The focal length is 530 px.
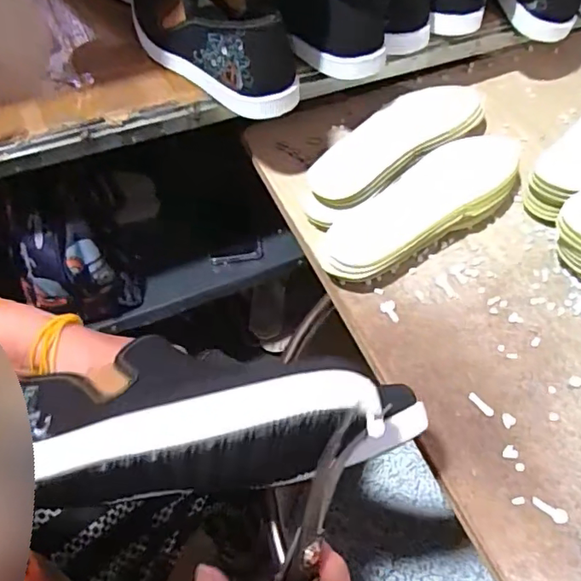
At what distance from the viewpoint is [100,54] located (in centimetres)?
61.8

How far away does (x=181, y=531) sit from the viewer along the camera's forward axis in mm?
518

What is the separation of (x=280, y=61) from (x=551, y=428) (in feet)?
1.455

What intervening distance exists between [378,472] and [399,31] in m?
0.663

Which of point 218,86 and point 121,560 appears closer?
point 121,560

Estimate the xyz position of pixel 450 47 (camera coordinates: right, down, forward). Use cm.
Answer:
(19.5, -29.1, 64.6)

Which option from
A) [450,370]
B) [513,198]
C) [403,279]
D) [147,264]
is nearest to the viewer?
[450,370]

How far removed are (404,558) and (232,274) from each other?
19.53 inches

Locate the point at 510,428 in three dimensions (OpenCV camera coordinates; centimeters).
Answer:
(17.9, 11.2, 41.2)

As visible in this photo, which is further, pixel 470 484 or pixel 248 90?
pixel 248 90

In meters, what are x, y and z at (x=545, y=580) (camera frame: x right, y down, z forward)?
(0.176, 0.200, 0.344)

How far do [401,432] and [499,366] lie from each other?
0.618 ft

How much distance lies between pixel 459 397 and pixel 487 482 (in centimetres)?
7.3

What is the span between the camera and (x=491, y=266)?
519mm

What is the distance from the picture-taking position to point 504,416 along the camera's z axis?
16.42 inches

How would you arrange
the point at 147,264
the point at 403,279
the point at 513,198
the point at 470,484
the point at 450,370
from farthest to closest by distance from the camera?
the point at 147,264 > the point at 513,198 > the point at 403,279 > the point at 450,370 > the point at 470,484

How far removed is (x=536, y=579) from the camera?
34.4 centimetres

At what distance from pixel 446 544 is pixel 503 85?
0.669 m

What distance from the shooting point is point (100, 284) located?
674mm

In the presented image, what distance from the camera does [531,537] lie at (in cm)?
36.0

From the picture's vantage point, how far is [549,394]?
0.429 m

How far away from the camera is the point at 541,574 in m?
0.346
